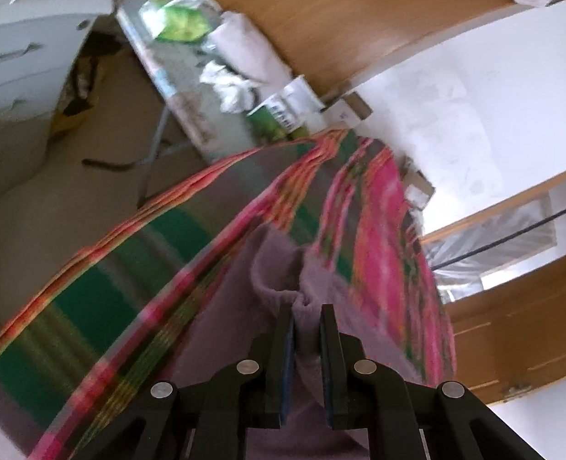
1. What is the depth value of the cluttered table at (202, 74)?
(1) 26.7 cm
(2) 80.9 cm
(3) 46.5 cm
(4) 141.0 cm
3
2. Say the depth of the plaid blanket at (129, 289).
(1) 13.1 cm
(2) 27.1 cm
1
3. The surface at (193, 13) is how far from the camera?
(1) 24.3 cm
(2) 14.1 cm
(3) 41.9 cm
3
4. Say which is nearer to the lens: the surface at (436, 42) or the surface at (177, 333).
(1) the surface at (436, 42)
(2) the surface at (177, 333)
2
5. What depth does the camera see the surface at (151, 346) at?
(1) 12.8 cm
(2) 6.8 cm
1
